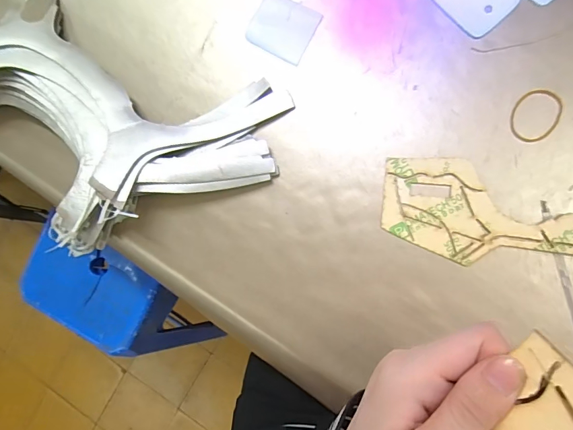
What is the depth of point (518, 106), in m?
0.324
